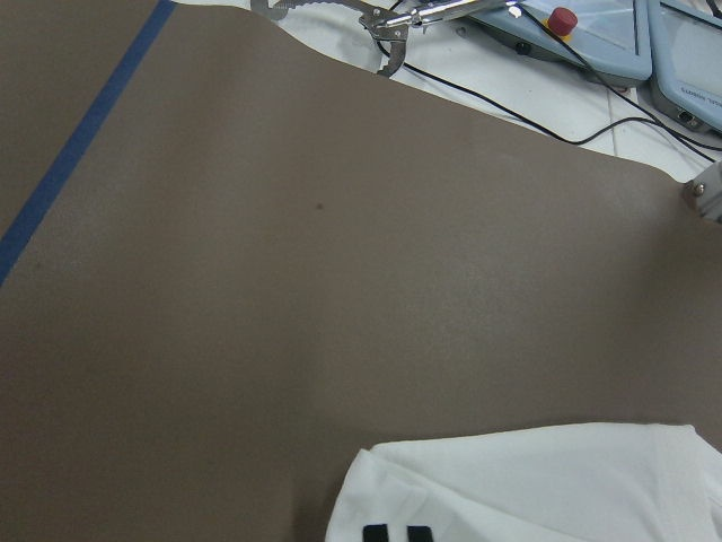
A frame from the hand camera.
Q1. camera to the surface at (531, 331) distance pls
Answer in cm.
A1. The surface at (531, 331) has a depth from the camera of 27.4 centimetres.

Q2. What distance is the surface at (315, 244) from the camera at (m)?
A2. The surface at (315, 244) is at a depth of 0.263 metres.

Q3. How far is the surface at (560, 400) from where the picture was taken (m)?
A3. Along the camera's viewing axis, the surface at (560, 400) is 0.258 metres out.

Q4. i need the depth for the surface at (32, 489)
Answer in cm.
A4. From the lens, the surface at (32, 489) is about 18.1 centimetres away.

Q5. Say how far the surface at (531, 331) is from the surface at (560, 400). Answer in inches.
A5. The Euclidean distance from the surface at (531, 331) to the surface at (560, 400) measures 1.5 inches.

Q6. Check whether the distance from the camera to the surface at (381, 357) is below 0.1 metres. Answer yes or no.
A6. No.

